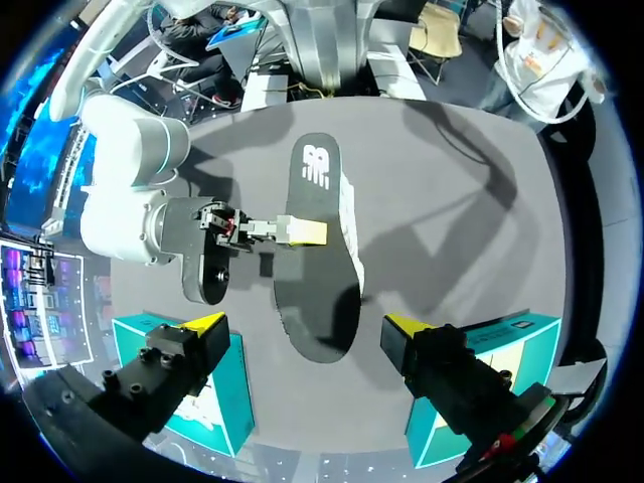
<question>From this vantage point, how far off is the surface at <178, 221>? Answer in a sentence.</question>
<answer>Along the camera's viewing axis, the surface at <178, 221> is 18.8 centimetres out.</answer>
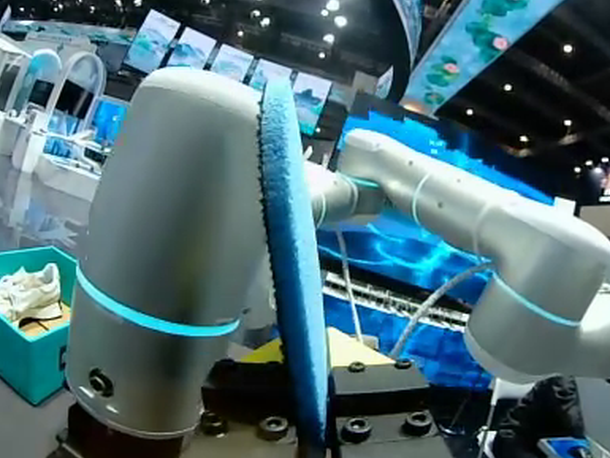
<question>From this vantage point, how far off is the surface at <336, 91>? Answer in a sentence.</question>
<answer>Along the camera's viewing axis, the surface at <336, 91> is 647.0 centimetres out.</answer>
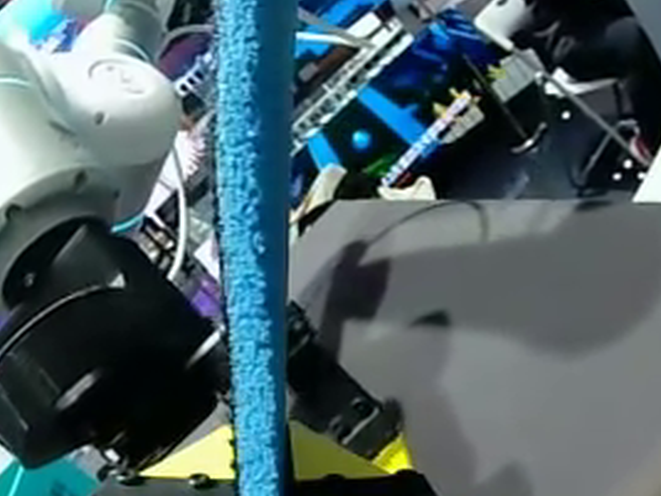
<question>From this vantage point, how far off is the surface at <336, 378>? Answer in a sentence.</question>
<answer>Along the camera's viewing axis, the surface at <336, 378> is 20.0 centimetres out.</answer>
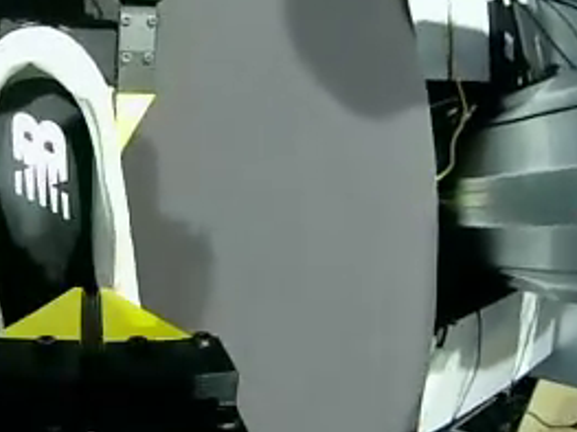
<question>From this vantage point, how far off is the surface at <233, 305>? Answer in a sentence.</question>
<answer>Along the camera's viewing axis, the surface at <233, 305> is 32.9 centimetres out.</answer>
